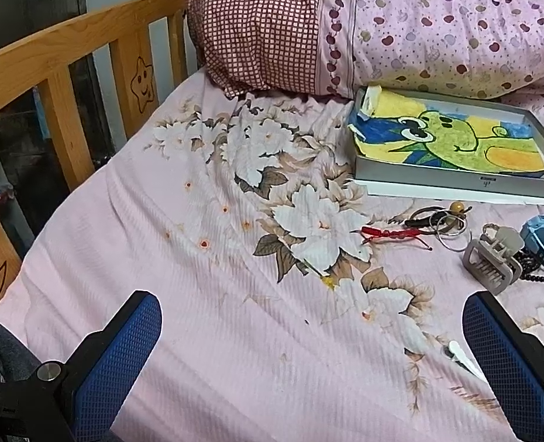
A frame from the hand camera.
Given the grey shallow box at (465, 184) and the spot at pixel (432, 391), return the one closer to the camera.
The spot at pixel (432, 391)
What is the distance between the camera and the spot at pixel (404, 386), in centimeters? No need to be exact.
Roughly 24 cm
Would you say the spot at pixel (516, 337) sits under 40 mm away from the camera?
No
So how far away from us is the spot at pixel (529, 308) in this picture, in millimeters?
Roughly 282 mm
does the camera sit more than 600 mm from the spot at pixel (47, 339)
No
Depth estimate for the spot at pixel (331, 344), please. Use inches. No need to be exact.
Roughly 11 in
